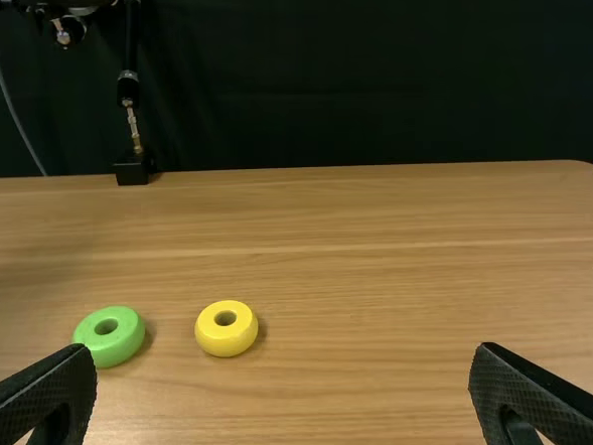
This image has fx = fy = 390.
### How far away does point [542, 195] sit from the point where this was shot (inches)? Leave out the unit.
20.7

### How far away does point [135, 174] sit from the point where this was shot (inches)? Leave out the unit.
22.6

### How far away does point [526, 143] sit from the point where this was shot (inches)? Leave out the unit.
28.9

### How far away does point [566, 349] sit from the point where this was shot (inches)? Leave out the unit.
11.9

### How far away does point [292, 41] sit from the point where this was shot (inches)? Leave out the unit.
25.1

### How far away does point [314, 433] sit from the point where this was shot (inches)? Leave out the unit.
9.6

